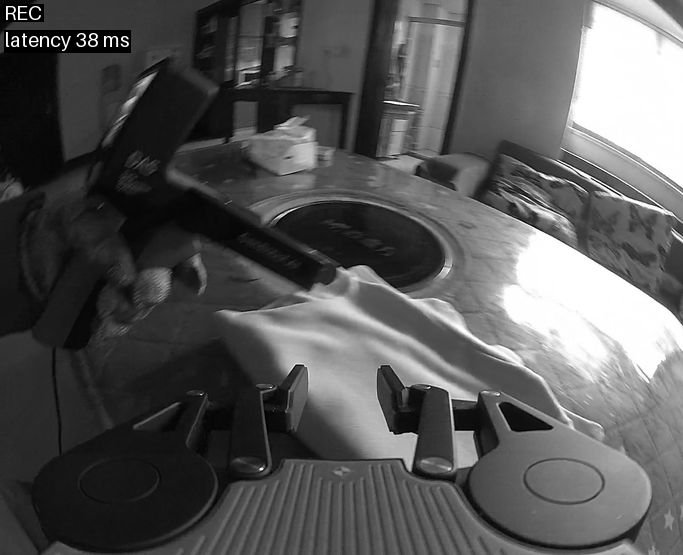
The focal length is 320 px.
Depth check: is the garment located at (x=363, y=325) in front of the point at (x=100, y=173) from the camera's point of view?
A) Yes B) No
B
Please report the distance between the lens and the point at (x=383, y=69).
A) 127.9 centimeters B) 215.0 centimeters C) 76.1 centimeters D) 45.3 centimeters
B
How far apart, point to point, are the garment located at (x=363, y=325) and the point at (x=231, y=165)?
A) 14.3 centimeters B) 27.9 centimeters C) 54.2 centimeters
C
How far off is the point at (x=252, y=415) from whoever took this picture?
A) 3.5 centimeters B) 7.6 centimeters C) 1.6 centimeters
B
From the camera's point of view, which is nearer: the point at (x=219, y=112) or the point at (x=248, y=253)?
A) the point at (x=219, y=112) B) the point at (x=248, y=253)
B
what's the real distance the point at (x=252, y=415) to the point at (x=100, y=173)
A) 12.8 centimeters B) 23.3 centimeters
A
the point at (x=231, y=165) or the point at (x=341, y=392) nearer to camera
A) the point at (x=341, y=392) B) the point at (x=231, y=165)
A
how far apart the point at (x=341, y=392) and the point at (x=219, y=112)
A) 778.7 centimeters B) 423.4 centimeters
B
